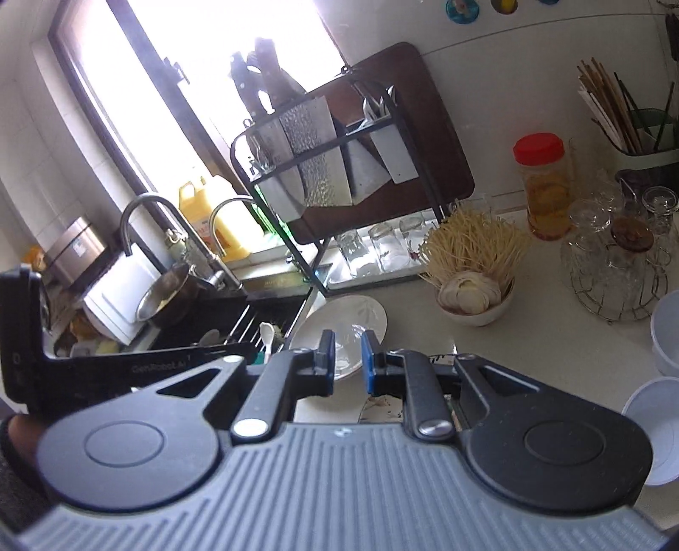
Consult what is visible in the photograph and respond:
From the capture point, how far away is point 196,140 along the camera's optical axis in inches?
33.80

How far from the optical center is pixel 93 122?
0.95m

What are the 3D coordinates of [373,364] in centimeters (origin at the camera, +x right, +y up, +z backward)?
(1.0, -3.4, -9.7)

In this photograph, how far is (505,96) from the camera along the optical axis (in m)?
0.43

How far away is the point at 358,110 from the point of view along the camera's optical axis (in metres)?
0.44

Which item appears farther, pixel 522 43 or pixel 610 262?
pixel 522 43

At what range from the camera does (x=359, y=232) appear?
0.65 m

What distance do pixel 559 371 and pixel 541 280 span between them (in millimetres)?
164

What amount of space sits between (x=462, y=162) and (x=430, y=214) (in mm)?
119

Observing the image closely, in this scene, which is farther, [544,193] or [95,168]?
[95,168]

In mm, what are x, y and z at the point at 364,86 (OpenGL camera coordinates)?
(32, 261, -421)

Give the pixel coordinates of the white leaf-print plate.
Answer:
(352, 321)

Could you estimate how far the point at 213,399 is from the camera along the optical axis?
63 mm

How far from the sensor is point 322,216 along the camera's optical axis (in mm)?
638

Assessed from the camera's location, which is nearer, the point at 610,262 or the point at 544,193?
the point at 610,262

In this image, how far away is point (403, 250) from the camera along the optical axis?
2.047ft

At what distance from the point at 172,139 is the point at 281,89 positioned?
2.463ft

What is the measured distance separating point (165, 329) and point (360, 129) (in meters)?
0.98

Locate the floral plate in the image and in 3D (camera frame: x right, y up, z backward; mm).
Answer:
(382, 407), at (51, -195, -379)
